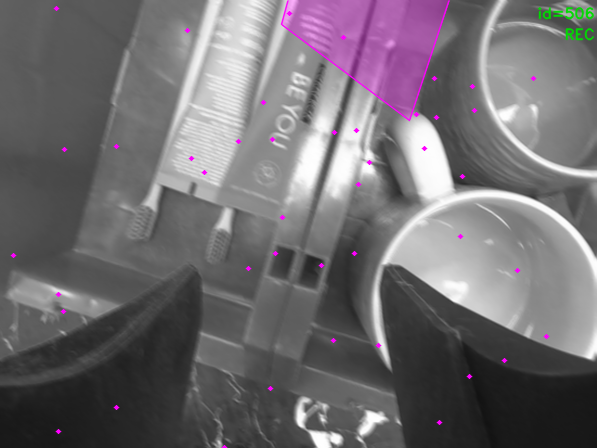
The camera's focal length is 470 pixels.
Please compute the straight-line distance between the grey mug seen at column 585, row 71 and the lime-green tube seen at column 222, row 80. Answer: 194 millimeters.
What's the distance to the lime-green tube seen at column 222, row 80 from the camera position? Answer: 254 millimeters.
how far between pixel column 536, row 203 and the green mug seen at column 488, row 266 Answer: 53 millimeters.
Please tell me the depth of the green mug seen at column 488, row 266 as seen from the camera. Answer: 224 millimeters.
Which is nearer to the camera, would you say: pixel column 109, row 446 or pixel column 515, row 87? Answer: Pixel column 109, row 446.
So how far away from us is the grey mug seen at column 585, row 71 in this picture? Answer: 247 millimeters.
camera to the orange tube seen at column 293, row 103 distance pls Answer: 251 millimeters.
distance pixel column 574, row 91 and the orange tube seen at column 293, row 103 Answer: 152 millimeters.
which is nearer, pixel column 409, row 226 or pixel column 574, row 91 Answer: Pixel column 409, row 226.
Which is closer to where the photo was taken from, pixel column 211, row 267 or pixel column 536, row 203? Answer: Pixel column 536, row 203.
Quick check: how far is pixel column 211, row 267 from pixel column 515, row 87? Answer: 200 millimeters.
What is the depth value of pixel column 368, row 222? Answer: 262 millimeters.
